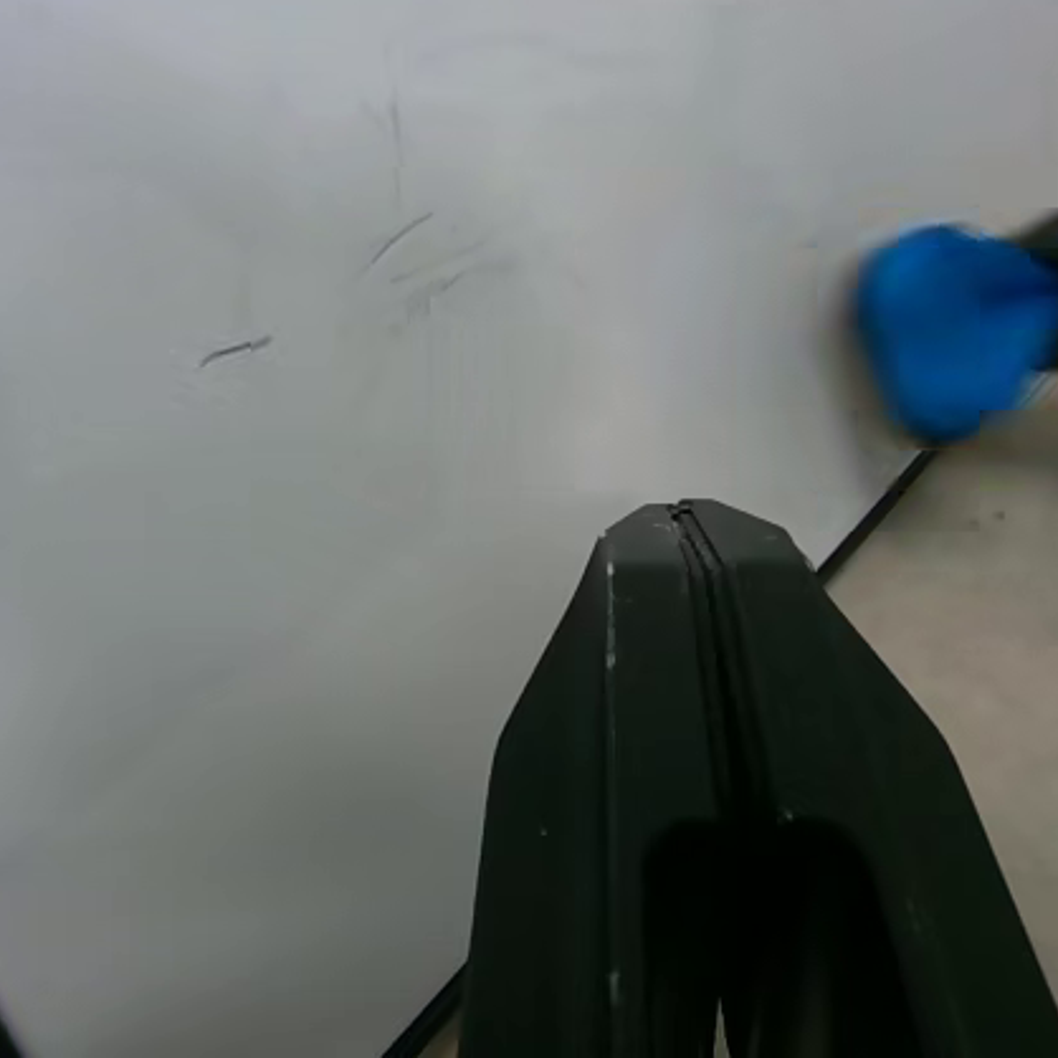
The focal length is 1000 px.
Which side of the image centre is crowded by the blue eraser, right or left?
right
Because of the blue eraser, which side of the frame is the risky lane, left or right?
right
